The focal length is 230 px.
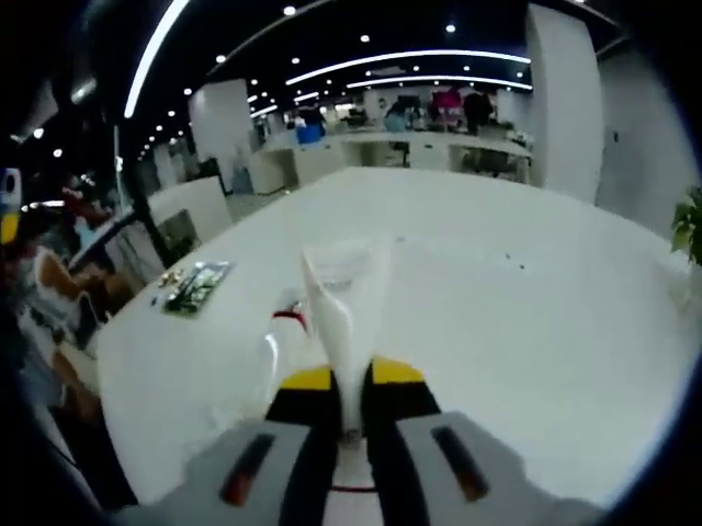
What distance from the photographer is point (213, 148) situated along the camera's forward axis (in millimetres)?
3481

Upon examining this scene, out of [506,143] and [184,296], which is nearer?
[184,296]

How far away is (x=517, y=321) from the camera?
0.747 feet

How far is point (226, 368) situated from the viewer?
0.23 m

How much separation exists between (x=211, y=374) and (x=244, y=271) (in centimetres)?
21.9

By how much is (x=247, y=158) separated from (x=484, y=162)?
3.69 metres

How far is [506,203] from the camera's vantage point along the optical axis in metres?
0.52

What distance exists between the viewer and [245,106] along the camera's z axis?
3.61 metres

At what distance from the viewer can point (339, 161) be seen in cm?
250.4

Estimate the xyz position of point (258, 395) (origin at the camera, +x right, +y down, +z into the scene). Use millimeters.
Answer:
(-100, 143, 200)

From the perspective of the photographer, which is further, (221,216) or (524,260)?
(221,216)

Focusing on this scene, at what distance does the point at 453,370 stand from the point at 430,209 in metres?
0.41

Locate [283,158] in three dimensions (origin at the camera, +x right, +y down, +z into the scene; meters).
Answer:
(-1.169, -1.743, 3.495)

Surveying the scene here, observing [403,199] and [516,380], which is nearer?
[516,380]

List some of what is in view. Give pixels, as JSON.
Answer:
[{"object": "white tube", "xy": [342, 312]}]

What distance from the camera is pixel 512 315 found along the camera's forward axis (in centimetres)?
23.8

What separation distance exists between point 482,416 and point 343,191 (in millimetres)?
685

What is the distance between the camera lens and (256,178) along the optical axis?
3422 millimetres
